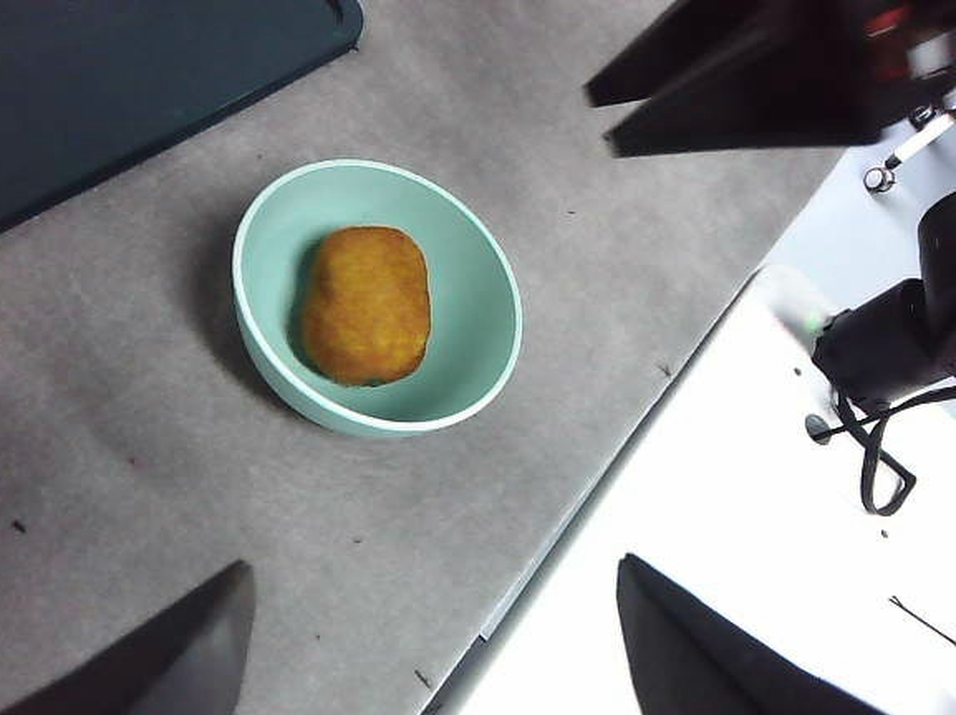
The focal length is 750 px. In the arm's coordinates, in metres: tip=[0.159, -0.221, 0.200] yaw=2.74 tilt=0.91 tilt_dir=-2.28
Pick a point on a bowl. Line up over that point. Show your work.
Bowl: pixel (264, 247)
Going straight down, the gripper lands at: (260, 706)
Error right in the image ≈ -0.025 m
Error up in the image ≈ 0.168 m
Image right, in the arm's axes = (cos(yaw), sin(yaw)) = (cos(2.74), sin(2.74)) = (-0.920, 0.391)
Image up, in the arm's axes = (-sin(yaw), cos(yaw)) = (-0.391, -0.920)
Move = error right · image right + error up · image up = -0.025 · (-0.920, 0.391) + 0.168 · (-0.391, -0.920) = (-0.043, -0.164) m
Target = tip + move = (0.159, -0.221) + (-0.043, -0.164) = (0.116, -0.385) m
Distance to move = √((-0.043)² + (-0.164)²) = 0.170 m
Lined up before moving (within 0.02 m)? 0.170 ≥ 0.02, so no
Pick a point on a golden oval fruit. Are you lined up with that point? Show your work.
Golden oval fruit: pixel (368, 305)
Going straight down, the gripper lands at: (260, 706)
Error right in the image ≈ 0.018 m
Error up in the image ≈ 0.146 m
Image right, in the arm's axes = (cos(yaw), sin(yaw)) = (cos(2.74), sin(2.74)) = (-0.920, 0.391)
Image up, in the arm's axes = (-sin(yaw), cos(yaw)) = (-0.391, -0.920)
Move = error right · image right + error up · image up = 0.018 · (-0.920, 0.391) + 0.146 · (-0.391, -0.920) = (-0.074, -0.127) m
Target = tip + move = (0.159, -0.221) + (-0.074, -0.127) = (0.085, -0.348) m
Distance to move = √((-0.074)² + (-0.127)²) = 0.147 m
Lined up (within 0.02 m)? 0.147 ≥ 0.02, so no
